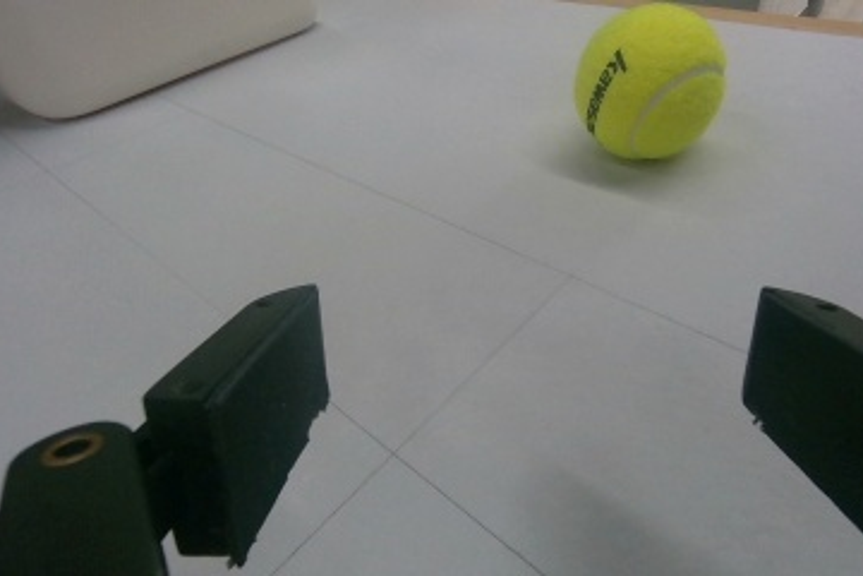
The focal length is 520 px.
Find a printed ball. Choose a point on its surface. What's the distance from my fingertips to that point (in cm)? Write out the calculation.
Where the fingertips would meet: at (526, 318), depth: about 11.2 cm
Printed ball: at (650, 80), depth: about 21.3 cm
Forward = object depth - fingertip depth = 21.3 - 11.2 = 10.1 cm
Right of the fingertips: about 5.9 cm
Down from the fingertips: about -9.1 cm
Straight-line distance = sqrt(forward^2 + right^2 + down^2) = sqrt(10.1^2 + 5.9^2 + (-9.1)^2) = 14.8 cm
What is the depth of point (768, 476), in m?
0.137
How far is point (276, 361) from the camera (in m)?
0.078
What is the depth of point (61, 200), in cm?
27.4
